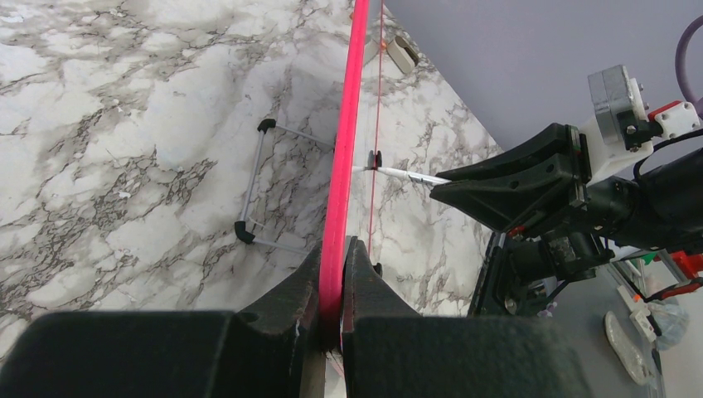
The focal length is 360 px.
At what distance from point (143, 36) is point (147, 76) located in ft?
0.17

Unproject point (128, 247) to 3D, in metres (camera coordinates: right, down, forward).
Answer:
(-0.186, 0.036, 0.292)

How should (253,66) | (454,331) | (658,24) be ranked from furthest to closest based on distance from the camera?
(658,24), (253,66), (454,331)

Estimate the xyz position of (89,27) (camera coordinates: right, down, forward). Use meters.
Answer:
(-0.256, -0.170, 0.343)

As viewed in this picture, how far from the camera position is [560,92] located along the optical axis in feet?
2.36

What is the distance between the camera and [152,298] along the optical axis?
0.29 meters

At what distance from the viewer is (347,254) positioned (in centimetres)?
12.1

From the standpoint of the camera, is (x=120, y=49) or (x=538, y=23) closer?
(x=120, y=49)

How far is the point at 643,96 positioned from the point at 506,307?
1.582ft

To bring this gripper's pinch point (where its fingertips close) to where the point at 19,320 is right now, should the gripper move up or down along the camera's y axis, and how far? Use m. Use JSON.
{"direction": "down", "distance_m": 0.060}

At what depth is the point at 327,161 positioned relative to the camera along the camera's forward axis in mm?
463

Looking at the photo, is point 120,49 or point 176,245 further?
point 120,49

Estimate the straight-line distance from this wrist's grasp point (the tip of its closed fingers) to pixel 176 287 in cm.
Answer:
21.7

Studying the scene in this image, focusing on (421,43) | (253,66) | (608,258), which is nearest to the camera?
(253,66)

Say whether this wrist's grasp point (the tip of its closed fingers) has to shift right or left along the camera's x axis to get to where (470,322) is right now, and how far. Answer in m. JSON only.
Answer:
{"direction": "right", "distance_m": 0.018}

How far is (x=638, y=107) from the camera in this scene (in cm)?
23.8

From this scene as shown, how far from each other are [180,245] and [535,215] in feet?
1.04

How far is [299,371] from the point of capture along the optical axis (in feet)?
0.18

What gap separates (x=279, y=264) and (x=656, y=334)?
3.437ft

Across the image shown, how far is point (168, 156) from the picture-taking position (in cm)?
34.1

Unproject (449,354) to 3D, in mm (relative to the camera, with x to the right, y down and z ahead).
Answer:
(8, 14, 32)

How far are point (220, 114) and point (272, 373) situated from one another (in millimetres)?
389

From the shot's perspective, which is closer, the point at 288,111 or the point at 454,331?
the point at 454,331

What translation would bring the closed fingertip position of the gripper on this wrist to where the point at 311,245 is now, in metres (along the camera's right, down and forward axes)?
(-0.041, 0.028, 0.248)

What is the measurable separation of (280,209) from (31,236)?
0.21 m

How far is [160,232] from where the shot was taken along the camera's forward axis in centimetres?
31.1

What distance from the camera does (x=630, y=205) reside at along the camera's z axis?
305 mm
